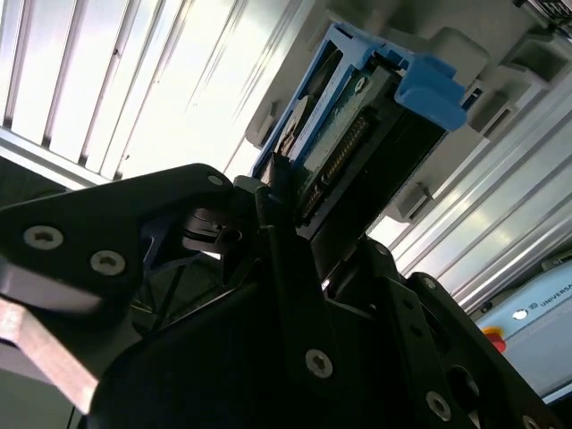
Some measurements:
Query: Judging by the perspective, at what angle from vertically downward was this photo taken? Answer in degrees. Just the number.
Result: 32
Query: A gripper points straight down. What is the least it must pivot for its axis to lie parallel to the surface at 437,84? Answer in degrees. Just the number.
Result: 37
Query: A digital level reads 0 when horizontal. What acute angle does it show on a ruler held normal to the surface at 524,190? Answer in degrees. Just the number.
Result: 90
